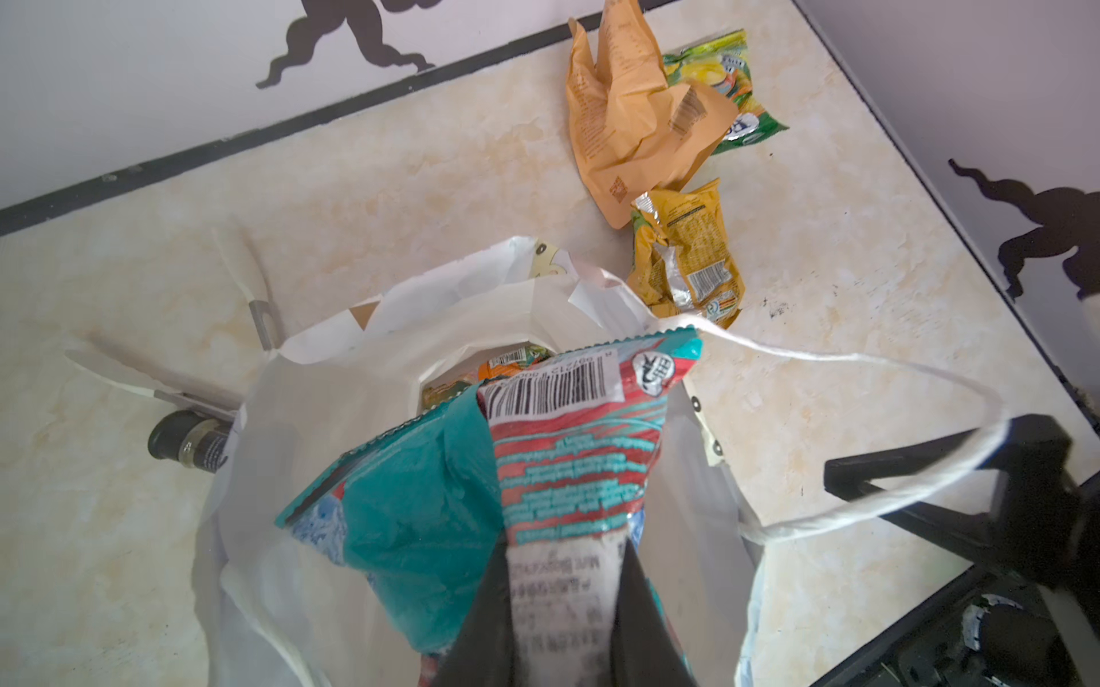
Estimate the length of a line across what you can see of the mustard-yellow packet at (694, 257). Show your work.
True span: about 9.8 cm
Edge pixels: (633, 267), (729, 252)
Apparent span = sqrt((729 - 633)^2 + (267 - 252)^2) = 97 px
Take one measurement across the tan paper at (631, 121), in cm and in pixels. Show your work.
True span: about 18.6 cm
Edge pixels: (570, 56), (687, 180)
Apparent span = sqrt((687 - 570)^2 + (180 - 56)^2) = 170 px
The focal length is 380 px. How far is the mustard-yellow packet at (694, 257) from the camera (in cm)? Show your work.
Depth = focal length * true span / apparent span = 380 * 9.8 / 97 = 38.4 cm
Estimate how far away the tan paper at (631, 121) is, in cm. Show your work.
Depth = focal length * true span / apparent span = 380 * 18.6 / 170 = 41.6 cm
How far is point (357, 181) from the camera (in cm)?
43.6
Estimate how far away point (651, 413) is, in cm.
7.9
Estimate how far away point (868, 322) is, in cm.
43.5
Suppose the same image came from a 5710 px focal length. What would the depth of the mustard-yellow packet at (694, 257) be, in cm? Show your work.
Depth = focal length * true span / apparent span = 5710 * 9.8 / 97 = 576.9 cm
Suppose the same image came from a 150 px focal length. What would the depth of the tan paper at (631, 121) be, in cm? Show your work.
Depth = focal length * true span / apparent span = 150 * 18.6 / 170 = 16.4 cm
